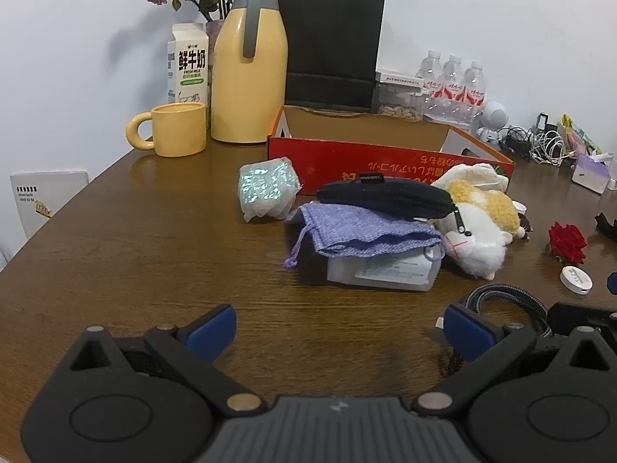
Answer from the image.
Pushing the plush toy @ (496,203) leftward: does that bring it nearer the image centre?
yes

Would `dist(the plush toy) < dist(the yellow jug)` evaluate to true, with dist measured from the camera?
yes

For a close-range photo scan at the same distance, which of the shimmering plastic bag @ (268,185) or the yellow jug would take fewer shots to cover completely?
the shimmering plastic bag

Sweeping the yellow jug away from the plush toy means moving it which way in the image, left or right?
left

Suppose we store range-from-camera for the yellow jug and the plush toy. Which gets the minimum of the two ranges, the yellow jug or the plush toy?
the plush toy

